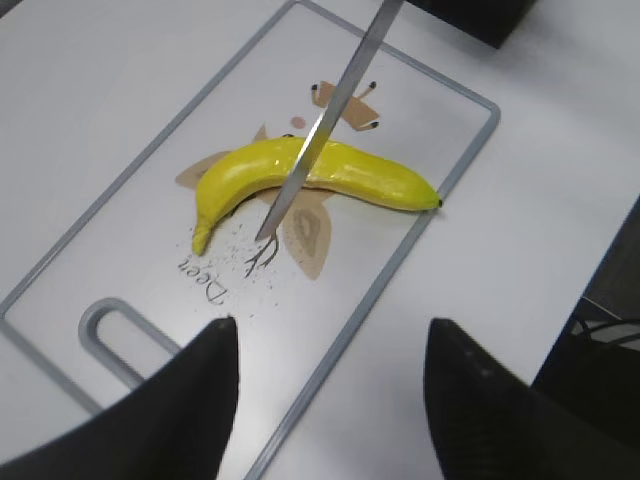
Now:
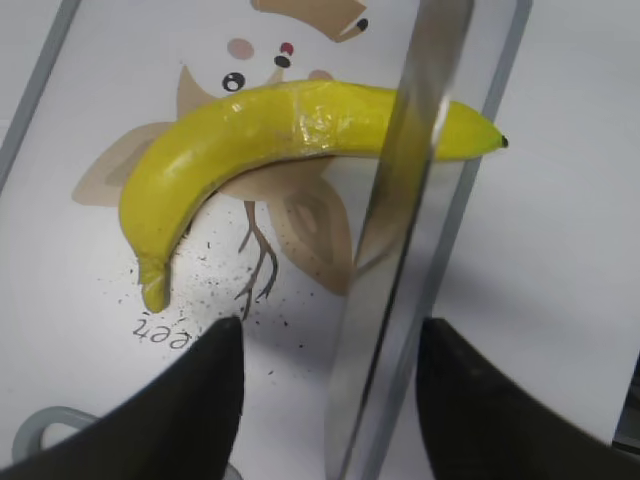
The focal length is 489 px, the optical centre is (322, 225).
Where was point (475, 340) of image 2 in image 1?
[399, 342]
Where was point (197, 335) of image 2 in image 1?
[214, 278]
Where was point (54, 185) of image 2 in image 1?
[168, 171]
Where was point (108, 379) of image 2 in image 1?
[153, 289]
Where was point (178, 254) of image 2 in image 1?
[220, 227]
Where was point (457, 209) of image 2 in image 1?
[406, 247]
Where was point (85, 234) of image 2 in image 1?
[174, 201]
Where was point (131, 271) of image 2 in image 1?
[190, 229]
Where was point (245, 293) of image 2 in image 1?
[252, 261]
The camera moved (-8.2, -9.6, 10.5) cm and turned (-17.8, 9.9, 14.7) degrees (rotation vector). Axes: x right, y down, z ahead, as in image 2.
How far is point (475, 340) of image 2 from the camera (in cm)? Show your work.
In image 1: (399, 342)
Lens distortion: small
Without the rotation = (399, 342) rotated by (17.8, -9.9, -14.7) degrees = (320, 177)
Parallax in y = 177 − 340 = -163 px
Pixels from centre = 177 − 225 = -48 px
Depth = (focal length × move down − pixels from centre × move ahead) ÷ parallax = (489 × (-9.6) − (-48) × 10.5) ÷ (-163) = (-4694.4 − (-504)) ÷ (-163) = -4190.4 ÷ (-163) = 25.7 cm
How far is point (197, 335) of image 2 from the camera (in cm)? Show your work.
In image 1: (214, 278)
Lens distortion: small
Without the rotation = (214, 278) rotated by (17.8, -9.9, -14.7) degrees = (119, 164)
Parallax in y = 164 − 335 = -171 px
Pixels from centre = 164 − 225 = -61 px
Depth = (focal length × move down − pixels from centre × move ahead) ÷ parallax = (489 × (-9.6) − (-61) × 10.5) ÷ (-171) = (-4694.4 − (-640.5)) ÷ (-171) = -4053.9 ÷ (-171) = 23.7 cm
